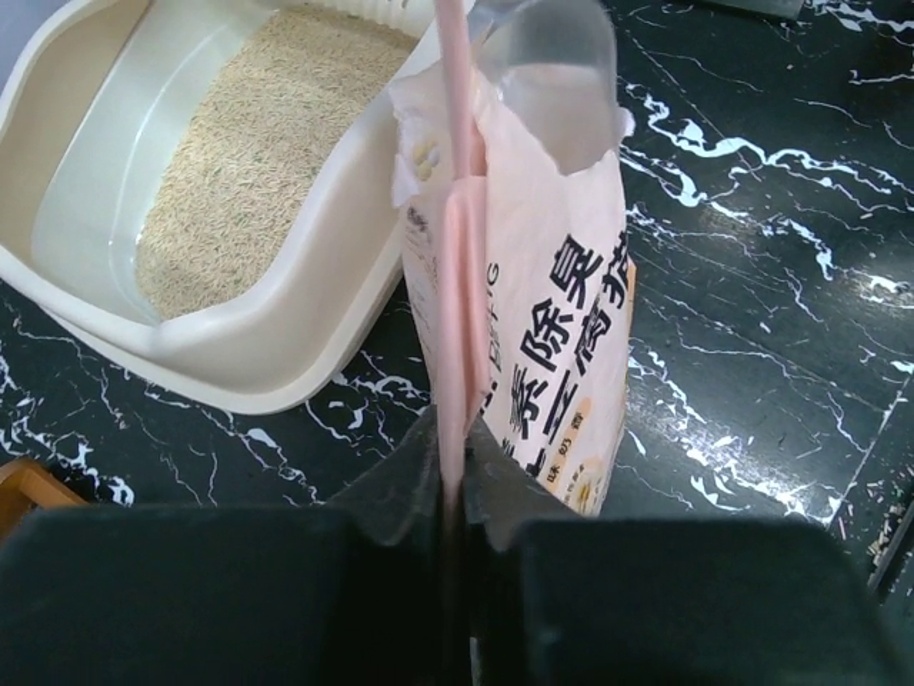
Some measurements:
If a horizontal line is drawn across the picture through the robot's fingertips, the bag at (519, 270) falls above it.
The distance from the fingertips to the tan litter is 0.406m.
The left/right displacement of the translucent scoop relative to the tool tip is 0.027m right.
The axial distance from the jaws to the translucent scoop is 0.107m.
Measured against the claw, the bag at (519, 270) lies right.
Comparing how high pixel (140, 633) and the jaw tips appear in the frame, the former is lower.
